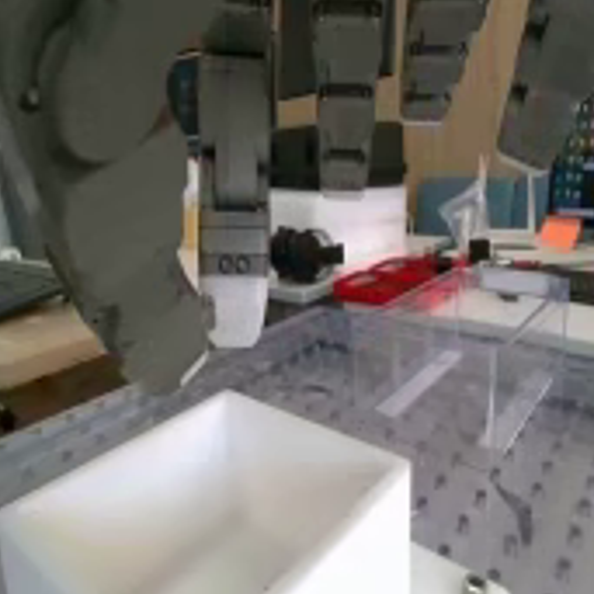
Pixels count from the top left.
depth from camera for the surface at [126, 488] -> 20.8 centimeters
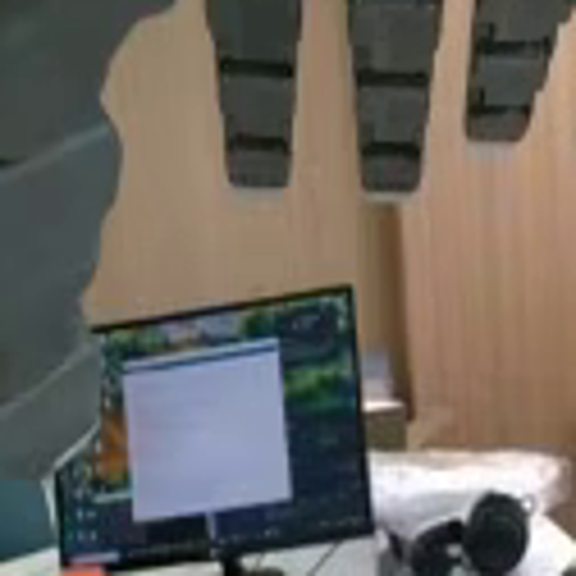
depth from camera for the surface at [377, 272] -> 284.9 centimeters
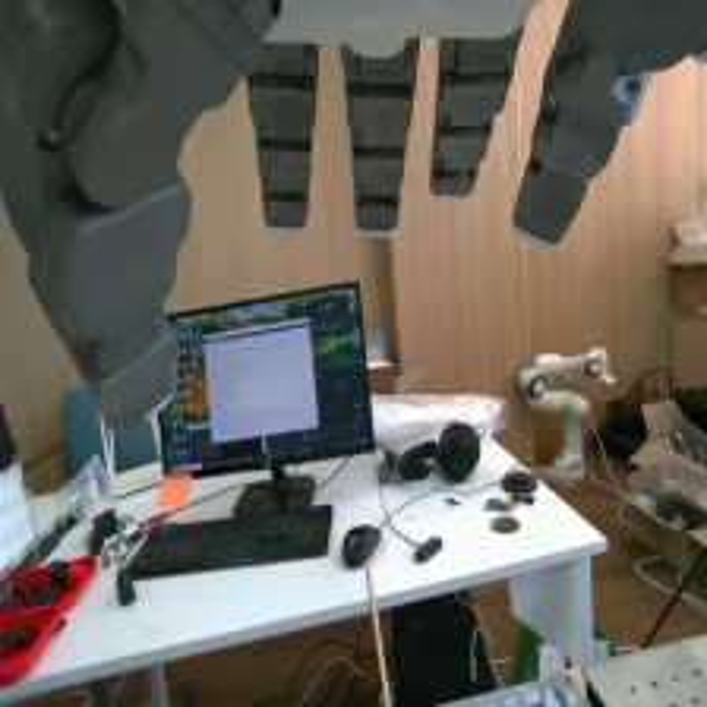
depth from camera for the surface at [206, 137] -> 269.5 centimeters
